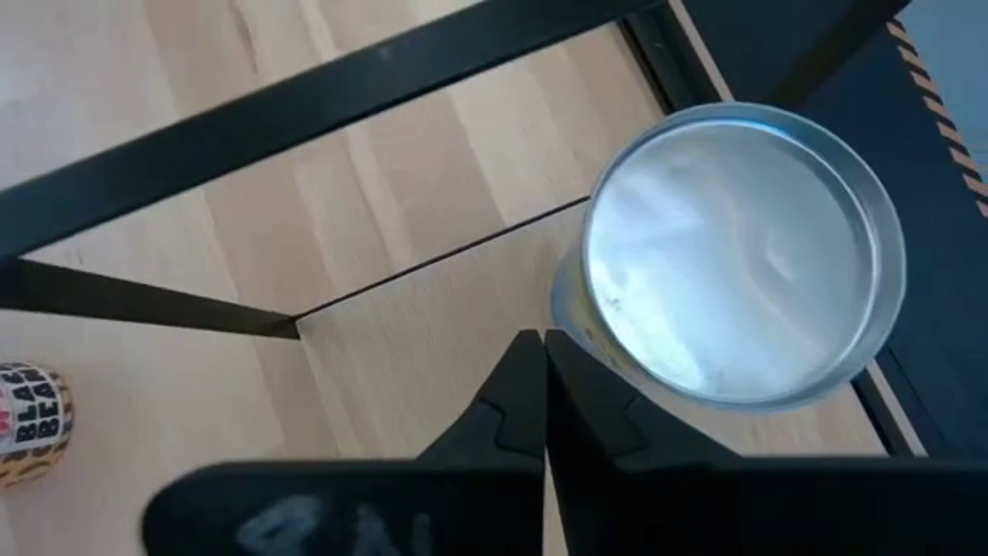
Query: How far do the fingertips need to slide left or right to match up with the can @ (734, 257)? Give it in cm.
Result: right by 4.6 cm
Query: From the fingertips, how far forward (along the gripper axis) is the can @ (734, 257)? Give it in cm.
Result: 1.5 cm
